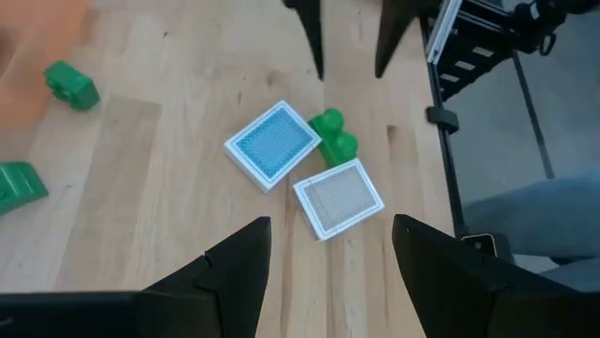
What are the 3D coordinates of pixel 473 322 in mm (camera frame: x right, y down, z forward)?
(36, 32, 63)

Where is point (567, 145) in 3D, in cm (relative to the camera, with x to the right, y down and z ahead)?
(185.5, -18.3, 210.1)

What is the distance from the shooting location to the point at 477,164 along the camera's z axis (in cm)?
172.0

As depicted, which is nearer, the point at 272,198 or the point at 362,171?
the point at 272,198

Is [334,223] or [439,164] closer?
[334,223]

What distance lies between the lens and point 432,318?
0.262ft

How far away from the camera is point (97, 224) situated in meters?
0.26

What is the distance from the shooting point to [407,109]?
0.44 metres

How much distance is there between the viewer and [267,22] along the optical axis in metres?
0.41

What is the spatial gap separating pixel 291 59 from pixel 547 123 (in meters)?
2.44

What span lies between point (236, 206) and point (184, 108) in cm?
12.0

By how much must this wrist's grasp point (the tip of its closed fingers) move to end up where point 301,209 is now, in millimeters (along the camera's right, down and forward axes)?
(-11, 20, 209)

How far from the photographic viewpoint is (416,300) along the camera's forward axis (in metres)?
0.09

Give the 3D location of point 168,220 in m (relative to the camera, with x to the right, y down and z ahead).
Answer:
(-0.124, 0.044, 0.280)

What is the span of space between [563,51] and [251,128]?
3.32 meters

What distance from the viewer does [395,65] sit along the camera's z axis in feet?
1.52

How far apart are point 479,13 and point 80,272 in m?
0.73

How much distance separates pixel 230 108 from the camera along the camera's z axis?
342mm

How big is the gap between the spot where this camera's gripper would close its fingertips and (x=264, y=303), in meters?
0.21

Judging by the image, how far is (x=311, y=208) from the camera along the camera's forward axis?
31.4 cm

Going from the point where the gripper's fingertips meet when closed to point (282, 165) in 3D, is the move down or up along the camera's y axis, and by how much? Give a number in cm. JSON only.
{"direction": "up", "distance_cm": 2.6}

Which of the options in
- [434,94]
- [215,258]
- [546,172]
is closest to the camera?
[215,258]

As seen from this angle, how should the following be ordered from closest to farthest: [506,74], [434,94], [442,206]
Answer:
[442,206], [434,94], [506,74]

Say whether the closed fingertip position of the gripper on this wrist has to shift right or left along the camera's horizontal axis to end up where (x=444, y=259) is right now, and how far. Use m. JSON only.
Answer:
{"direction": "right", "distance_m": 0.024}

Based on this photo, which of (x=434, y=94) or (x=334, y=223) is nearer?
(x=334, y=223)

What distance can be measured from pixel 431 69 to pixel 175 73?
38.9 centimetres

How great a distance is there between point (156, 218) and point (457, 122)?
427 mm
